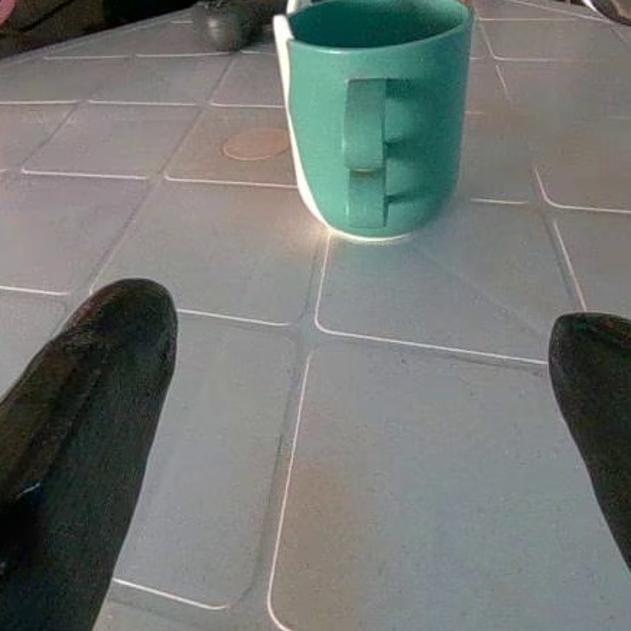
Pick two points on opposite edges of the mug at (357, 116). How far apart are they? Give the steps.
Physical size: about 7.3 cm
Edge pixels: (288, 116), (462, 116)
Size in pixels = 462 - 288 = 174 px
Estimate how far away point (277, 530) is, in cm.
16.6
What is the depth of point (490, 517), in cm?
16.4
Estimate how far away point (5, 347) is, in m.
0.240
